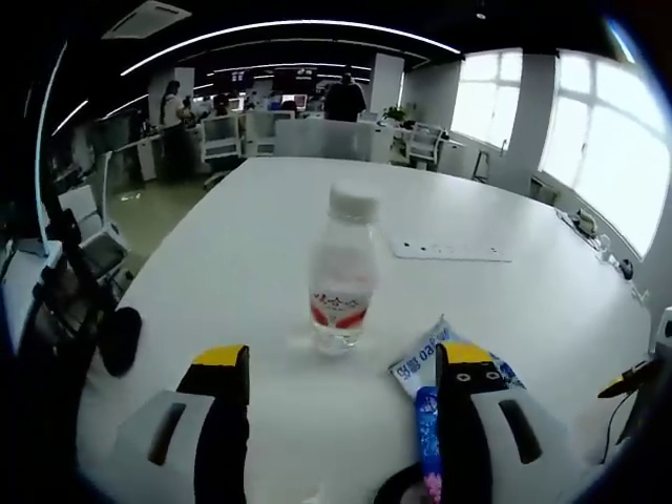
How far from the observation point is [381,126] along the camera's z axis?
262.5cm

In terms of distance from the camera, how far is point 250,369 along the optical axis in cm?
19.1

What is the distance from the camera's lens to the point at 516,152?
2.073m

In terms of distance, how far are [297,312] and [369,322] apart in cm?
8.8

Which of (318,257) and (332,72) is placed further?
(332,72)

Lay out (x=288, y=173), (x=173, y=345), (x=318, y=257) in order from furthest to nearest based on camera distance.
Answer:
(x=288, y=173) > (x=173, y=345) > (x=318, y=257)

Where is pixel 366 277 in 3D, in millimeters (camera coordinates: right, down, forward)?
(16, 19, 150)

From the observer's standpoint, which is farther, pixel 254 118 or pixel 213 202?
pixel 254 118

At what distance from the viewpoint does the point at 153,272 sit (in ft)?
0.872

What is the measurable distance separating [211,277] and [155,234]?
1977 mm

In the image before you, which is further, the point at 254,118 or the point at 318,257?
the point at 254,118

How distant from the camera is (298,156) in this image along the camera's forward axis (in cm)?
88.1

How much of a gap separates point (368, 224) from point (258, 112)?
2817 millimetres

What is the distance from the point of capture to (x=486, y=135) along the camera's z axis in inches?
104.34

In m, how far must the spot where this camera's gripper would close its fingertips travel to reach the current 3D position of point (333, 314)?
0.041

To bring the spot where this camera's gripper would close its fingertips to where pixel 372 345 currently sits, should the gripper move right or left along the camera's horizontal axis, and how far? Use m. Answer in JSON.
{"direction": "right", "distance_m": 0.035}

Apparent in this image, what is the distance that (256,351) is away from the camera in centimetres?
20.9

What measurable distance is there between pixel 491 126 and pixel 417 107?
9.884ft

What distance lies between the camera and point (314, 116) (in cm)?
274.2

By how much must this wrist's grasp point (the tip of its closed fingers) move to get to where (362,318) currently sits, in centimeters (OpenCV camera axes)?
(1.8, 0.5, 4.9)

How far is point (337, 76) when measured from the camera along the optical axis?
169.12 inches

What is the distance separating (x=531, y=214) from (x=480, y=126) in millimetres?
3142

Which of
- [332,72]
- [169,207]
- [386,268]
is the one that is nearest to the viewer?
[386,268]

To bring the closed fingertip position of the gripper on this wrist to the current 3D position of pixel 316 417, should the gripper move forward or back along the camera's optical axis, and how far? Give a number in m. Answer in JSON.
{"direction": "forward", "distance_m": 0.037}

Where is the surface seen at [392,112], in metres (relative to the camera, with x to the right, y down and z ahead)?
(0.772, -2.159, 2.956)

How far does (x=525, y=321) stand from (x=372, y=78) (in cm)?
609.4

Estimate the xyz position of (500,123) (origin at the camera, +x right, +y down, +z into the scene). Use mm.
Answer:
(2356, -1898, 2288)
